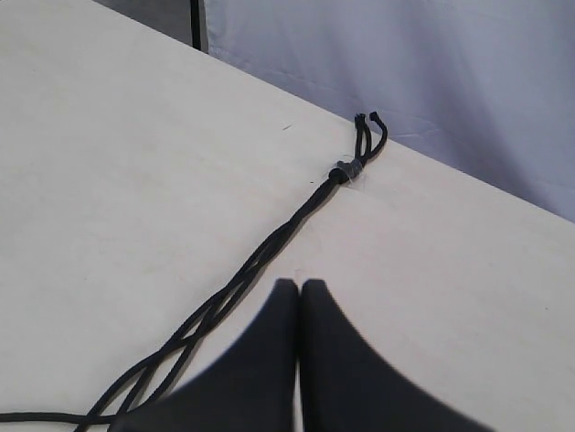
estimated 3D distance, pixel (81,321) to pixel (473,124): 31.7 inches
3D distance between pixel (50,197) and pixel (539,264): 22.7 inches
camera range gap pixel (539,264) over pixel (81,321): 3.9 inches
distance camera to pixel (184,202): 21.4 inches
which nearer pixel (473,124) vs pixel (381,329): pixel (381,329)
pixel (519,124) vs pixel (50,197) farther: pixel (519,124)
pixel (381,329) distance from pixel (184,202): 10.6 inches
